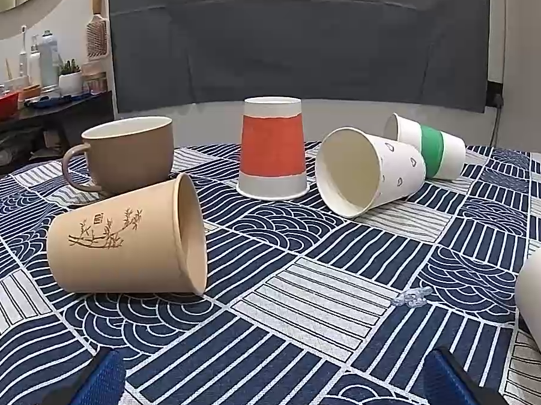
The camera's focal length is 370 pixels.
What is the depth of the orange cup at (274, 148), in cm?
34.7
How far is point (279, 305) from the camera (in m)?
0.210
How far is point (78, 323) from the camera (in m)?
0.191
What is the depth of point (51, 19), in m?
0.796
